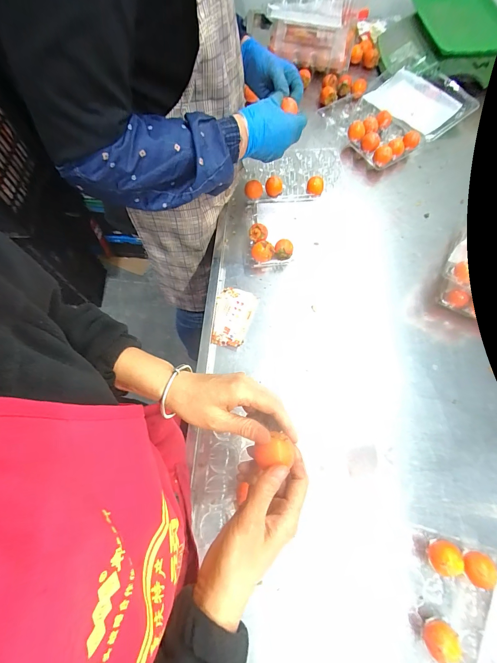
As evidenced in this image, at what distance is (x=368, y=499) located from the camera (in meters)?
0.470

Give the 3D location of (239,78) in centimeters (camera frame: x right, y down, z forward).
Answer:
(-1.6, -43.2, 50.9)

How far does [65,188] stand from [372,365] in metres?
1.292

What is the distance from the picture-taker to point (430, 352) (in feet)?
1.861

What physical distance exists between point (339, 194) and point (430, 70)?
1.522 ft

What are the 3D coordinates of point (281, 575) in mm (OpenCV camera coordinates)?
(48, 356, 435)

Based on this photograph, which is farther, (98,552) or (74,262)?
(74,262)

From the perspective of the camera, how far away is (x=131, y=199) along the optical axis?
1.410 feet

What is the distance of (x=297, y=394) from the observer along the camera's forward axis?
20.93 inches

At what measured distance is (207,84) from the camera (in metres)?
0.435

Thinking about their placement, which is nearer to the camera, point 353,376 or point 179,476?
point 179,476

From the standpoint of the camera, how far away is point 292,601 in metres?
0.423

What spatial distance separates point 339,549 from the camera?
0.447 metres

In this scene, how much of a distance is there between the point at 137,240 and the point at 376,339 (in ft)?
4.099

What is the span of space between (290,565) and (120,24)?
718mm

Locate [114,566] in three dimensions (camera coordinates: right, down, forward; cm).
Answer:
(-8.1, 14.1, 17.9)

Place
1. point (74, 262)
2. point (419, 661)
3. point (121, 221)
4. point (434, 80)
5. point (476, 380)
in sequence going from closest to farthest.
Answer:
point (419, 661)
point (476, 380)
point (121, 221)
point (434, 80)
point (74, 262)

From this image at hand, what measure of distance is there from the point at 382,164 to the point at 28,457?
0.844m

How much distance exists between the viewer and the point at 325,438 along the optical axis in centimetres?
51.1

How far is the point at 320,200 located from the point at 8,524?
726 millimetres

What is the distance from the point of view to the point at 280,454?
0.311 meters

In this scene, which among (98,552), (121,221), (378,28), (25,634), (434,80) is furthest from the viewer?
(378,28)

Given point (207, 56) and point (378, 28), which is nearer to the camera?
point (207, 56)
